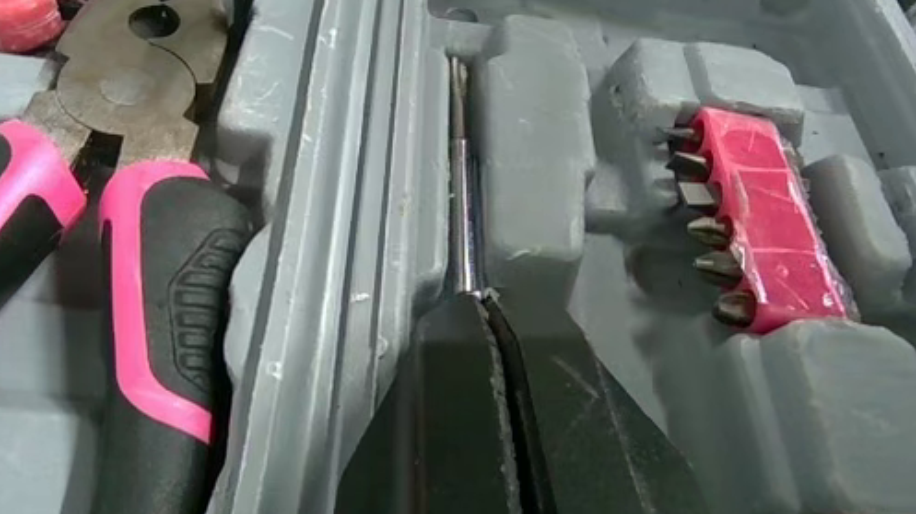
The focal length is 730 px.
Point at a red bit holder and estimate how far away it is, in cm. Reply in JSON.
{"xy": [776, 247], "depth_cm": 12.0}
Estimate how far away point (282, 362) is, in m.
0.10
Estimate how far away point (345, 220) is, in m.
0.11
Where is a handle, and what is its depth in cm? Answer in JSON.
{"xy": [176, 233], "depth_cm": 10.4}
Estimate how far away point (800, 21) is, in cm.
17.3
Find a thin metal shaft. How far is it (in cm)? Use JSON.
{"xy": [465, 271], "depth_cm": 11.5}
